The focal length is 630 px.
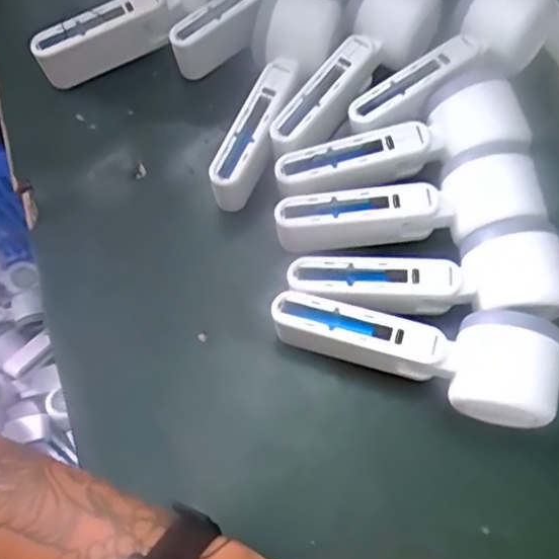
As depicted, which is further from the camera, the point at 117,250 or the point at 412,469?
the point at 117,250

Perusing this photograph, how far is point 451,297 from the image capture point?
14.82 inches

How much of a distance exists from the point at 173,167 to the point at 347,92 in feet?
0.43

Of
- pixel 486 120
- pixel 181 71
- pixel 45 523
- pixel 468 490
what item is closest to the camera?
pixel 45 523

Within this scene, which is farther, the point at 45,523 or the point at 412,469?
the point at 412,469

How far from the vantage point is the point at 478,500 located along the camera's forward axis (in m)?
0.36

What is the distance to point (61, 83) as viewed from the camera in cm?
46.3

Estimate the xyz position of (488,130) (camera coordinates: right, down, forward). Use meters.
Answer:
(0.138, -0.098, 0.417)

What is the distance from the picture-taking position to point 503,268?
1.229 ft

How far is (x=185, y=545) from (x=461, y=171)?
0.891 feet

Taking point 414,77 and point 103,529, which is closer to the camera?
point 103,529

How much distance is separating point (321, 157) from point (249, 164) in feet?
0.16

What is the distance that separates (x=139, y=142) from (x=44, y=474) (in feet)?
0.81

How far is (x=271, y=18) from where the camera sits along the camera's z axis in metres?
0.44

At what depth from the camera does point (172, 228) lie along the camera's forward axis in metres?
0.44

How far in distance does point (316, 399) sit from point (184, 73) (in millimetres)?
257

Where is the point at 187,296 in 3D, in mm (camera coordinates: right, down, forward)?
(-62, 11, 424)

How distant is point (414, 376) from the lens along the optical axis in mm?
382

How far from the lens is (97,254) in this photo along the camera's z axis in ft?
1.39

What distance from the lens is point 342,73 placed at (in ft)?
1.40

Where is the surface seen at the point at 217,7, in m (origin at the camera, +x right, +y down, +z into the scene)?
(-0.045, -0.195, 0.457)

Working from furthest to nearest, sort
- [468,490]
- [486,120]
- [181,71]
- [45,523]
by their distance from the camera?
1. [181,71]
2. [486,120]
3. [468,490]
4. [45,523]

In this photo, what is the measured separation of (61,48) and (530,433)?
40.2cm
